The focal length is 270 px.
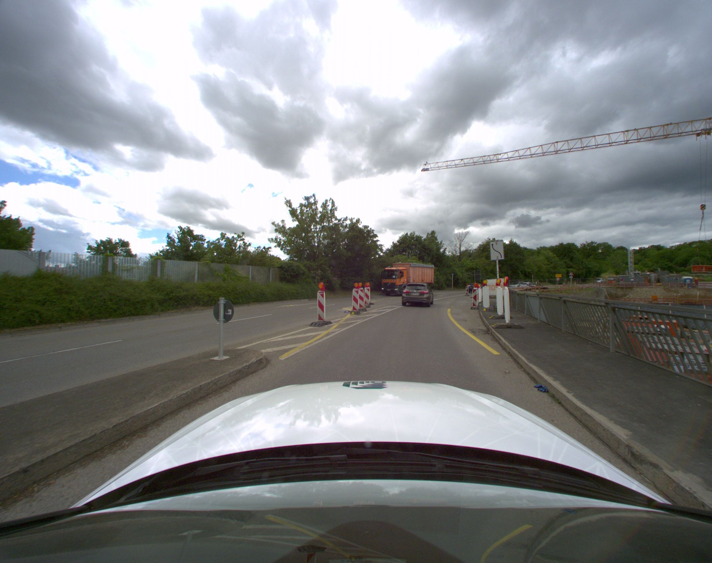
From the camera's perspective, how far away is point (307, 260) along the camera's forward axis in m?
28.7

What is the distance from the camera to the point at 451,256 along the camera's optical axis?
52.8 metres

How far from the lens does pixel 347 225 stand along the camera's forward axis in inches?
1232

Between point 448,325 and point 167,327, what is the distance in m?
9.36

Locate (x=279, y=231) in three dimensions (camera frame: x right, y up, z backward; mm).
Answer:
(-8642, 5049, -28270)

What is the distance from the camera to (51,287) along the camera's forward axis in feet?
31.3

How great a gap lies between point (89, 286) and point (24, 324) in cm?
229

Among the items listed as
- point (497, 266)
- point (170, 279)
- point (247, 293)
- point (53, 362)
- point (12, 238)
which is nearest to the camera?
point (53, 362)

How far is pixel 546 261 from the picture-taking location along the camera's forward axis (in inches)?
2992

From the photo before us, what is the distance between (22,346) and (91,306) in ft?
14.0

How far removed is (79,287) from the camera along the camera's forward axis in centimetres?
1027

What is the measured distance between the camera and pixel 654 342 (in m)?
4.33

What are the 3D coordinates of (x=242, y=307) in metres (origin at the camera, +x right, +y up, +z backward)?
(-6.84, -1.57, -15.35)

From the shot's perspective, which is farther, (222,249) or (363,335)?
(222,249)

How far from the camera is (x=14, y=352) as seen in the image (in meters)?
5.69

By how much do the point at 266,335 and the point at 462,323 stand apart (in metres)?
6.69

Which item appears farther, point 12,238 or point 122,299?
point 12,238

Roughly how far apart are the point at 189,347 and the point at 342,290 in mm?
24188

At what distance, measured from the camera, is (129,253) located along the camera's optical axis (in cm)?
4608

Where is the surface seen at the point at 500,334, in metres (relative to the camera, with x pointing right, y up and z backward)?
(3.54, -1.37, -6.74)

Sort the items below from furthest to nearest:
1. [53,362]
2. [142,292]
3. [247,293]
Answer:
[247,293], [142,292], [53,362]

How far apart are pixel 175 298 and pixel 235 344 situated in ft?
29.8

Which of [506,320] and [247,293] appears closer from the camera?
[506,320]
